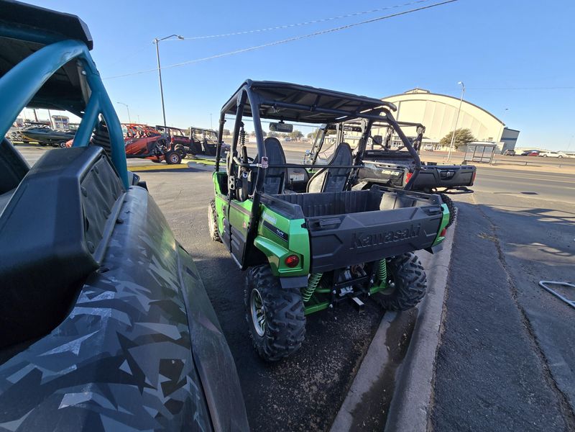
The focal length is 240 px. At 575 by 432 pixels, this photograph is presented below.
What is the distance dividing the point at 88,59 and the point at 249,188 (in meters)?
1.58

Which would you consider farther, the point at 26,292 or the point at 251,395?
the point at 251,395

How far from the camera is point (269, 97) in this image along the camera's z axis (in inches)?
104

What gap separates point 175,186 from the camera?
9688 millimetres

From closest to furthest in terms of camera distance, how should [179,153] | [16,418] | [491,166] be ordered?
[16,418] < [179,153] < [491,166]

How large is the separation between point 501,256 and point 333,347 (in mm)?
4430

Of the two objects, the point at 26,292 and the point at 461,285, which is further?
the point at 461,285

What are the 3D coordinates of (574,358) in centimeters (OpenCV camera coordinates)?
(295, 146, 250)

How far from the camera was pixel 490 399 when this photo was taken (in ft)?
6.64

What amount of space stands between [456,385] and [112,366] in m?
2.66

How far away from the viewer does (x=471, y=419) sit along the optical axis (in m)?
1.86

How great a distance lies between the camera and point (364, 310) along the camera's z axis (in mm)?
3146

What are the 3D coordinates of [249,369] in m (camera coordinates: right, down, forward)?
(-0.36, 1.43, 2.28)

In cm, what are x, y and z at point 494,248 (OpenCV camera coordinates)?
(445, 69, 523)

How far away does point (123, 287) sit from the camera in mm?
947

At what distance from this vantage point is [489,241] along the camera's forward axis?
220 inches

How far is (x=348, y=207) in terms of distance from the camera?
3.44 metres

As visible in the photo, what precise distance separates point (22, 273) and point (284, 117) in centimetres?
367

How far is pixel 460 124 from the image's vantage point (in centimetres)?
6781

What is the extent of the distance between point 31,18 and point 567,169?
144 ft

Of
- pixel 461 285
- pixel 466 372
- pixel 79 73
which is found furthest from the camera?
pixel 461 285

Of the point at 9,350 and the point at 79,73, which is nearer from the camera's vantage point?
the point at 9,350

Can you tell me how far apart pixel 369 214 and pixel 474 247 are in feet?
14.8
